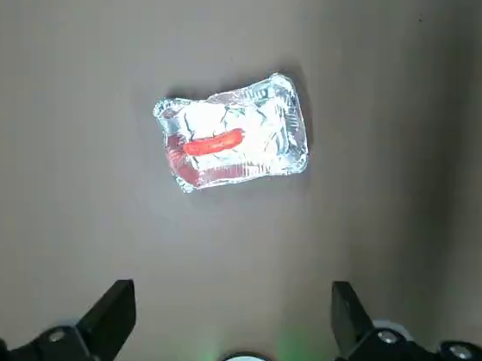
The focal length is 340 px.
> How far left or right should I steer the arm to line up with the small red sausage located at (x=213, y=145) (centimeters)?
6.6 left
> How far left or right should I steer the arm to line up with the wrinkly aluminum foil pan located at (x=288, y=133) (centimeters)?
5.9 right
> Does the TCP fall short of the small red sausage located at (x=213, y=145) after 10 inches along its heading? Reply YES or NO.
YES
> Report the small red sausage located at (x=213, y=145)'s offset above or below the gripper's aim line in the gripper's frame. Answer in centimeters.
5.3 up
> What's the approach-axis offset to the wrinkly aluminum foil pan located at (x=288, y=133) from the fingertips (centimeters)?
41.2
